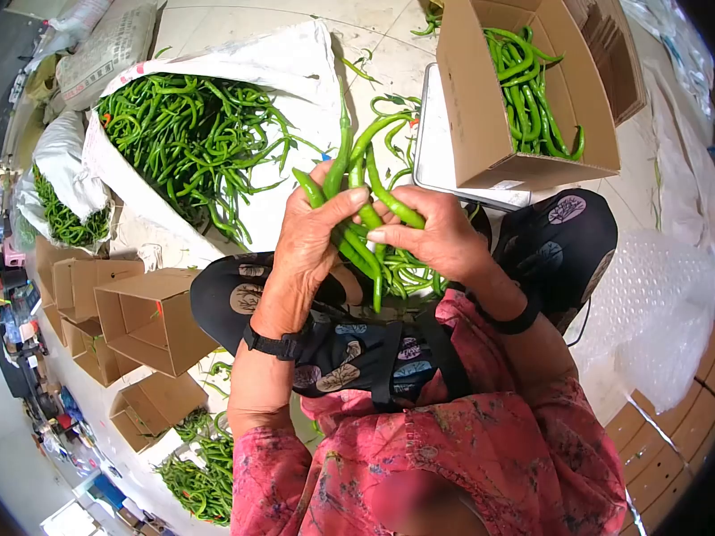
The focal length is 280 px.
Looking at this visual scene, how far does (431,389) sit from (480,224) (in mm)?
459

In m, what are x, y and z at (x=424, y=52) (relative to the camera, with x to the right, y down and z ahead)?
(0.204, -0.611, 0.591)

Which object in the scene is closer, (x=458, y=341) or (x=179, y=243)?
(x=458, y=341)

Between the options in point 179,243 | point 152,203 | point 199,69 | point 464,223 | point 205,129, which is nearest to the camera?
point 464,223

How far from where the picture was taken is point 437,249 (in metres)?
0.243

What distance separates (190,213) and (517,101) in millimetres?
840

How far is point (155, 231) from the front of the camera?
84.1 centimetres

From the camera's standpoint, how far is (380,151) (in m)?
0.653

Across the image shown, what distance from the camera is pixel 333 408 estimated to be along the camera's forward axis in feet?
1.325

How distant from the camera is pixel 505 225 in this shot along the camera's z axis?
0.479 m

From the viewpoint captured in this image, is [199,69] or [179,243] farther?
[179,243]

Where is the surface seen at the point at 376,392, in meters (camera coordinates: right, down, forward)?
(0.027, 0.166, 0.341)

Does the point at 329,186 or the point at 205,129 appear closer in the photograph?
the point at 329,186

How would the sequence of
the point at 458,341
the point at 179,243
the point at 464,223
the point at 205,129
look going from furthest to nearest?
the point at 179,243
the point at 205,129
the point at 458,341
the point at 464,223

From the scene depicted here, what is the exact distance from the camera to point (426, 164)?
565 millimetres

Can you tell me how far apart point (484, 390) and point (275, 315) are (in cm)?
28.8

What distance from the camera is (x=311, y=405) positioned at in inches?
16.49

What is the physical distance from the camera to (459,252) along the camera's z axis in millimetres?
236

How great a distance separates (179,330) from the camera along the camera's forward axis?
20.19 inches

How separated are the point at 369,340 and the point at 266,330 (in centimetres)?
23.5

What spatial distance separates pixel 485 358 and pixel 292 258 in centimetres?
29.4

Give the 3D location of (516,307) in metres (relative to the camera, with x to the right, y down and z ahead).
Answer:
(0.160, 0.041, 0.242)

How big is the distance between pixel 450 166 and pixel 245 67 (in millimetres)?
536
